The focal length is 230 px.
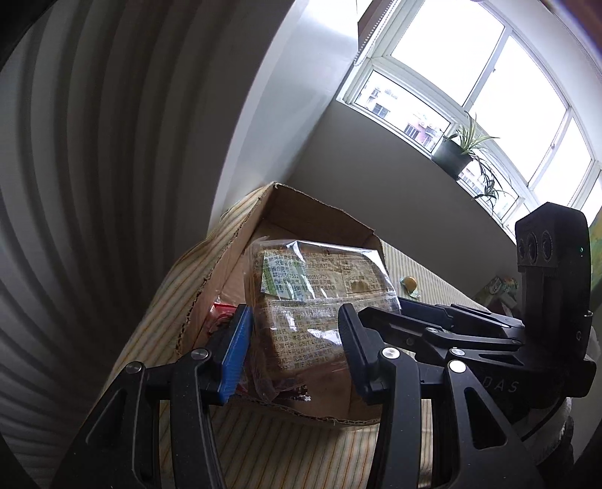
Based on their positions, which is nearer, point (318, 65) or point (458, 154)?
point (318, 65)

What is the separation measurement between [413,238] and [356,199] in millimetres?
294

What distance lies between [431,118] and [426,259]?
1.015 meters

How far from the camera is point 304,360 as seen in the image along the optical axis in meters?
0.110

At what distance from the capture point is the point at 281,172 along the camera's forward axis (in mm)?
562

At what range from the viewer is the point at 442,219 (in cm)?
79.0

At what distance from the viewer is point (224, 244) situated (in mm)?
256

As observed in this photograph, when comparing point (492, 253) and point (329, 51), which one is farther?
point (492, 253)

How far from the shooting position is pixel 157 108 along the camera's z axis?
0.160 meters

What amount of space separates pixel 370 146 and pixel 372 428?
78.6cm

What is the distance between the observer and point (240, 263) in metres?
0.255

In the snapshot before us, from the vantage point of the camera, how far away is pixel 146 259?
300 millimetres

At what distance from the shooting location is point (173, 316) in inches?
6.93

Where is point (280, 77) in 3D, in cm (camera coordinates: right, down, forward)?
(-1.6, -18.1, 19.4)

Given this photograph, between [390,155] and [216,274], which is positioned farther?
[390,155]

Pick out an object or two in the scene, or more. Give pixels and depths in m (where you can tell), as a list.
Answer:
- brown open-topped cardboard box [301,211]: 0.319 m
- striped tablecloth [286,455]

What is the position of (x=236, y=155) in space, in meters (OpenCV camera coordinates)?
(-0.057, -0.090, 0.203)

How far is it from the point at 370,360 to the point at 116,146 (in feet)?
0.925
